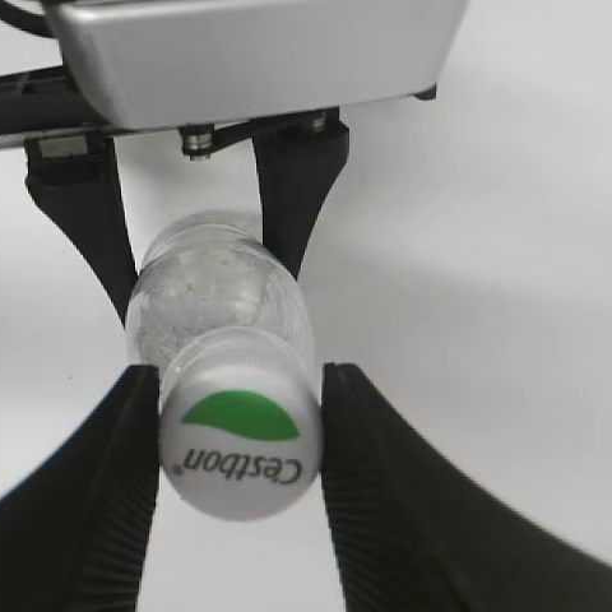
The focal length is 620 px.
How wide is the white cap, so I know how far to open the claw, in cm? Answer: 3
What's the range from the camera to the white cap, in cm? Answer: 11
